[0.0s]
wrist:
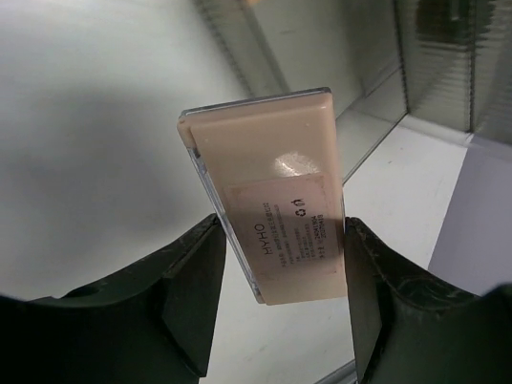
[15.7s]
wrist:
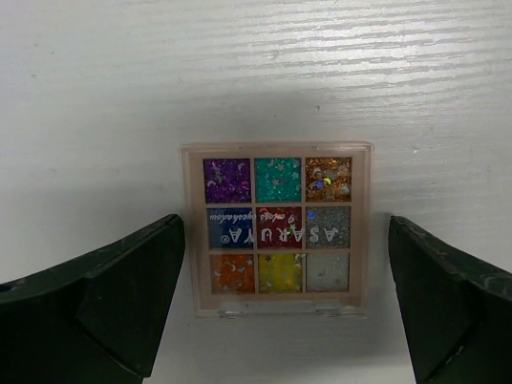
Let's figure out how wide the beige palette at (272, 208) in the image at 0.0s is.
around 4.5 centimetres

